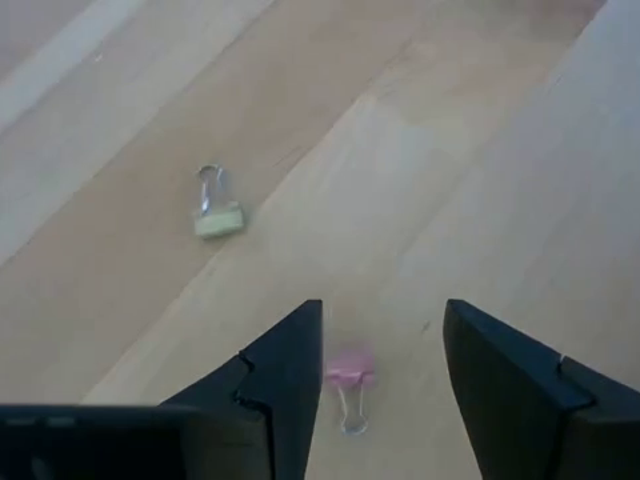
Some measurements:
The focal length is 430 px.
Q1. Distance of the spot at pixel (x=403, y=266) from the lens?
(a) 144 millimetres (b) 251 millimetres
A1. a

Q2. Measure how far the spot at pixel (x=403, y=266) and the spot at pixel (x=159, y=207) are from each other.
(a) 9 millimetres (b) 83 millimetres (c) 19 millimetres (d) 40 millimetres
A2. b

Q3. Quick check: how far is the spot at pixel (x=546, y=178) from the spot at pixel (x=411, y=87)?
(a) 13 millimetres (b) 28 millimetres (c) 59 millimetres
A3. c

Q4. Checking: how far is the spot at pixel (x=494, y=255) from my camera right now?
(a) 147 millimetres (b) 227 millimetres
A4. a

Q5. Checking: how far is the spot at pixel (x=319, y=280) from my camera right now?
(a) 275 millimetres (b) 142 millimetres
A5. b

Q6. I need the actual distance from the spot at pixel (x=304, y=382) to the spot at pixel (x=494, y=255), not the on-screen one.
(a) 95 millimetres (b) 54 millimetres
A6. a

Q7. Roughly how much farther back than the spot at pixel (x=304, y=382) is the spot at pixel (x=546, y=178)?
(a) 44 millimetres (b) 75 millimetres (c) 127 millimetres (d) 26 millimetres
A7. b

